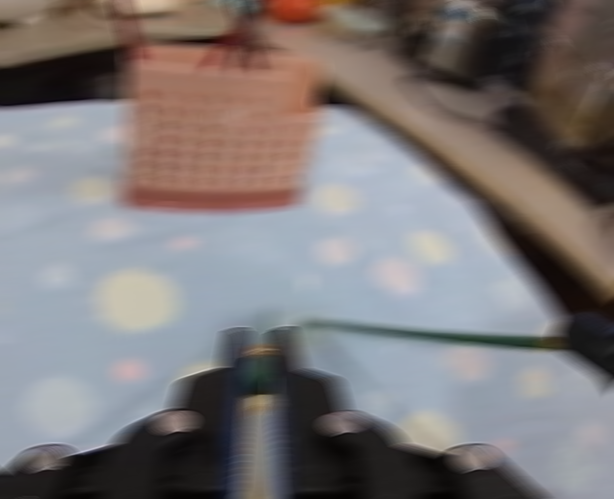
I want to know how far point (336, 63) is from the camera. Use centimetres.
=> 78.0 centimeters.
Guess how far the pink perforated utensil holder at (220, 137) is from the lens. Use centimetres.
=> 36.6 centimeters.
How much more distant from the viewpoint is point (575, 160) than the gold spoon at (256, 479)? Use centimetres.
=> 42.6 centimeters.
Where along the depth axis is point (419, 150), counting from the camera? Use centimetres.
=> 65.2 centimeters.
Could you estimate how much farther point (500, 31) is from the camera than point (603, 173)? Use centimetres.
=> 11.5 centimeters.
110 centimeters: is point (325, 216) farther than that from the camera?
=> No.
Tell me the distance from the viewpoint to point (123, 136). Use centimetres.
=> 47.1 centimeters.
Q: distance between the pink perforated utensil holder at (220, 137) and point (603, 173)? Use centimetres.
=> 73.7 centimeters.
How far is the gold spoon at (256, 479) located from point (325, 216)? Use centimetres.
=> 28.8 centimeters.
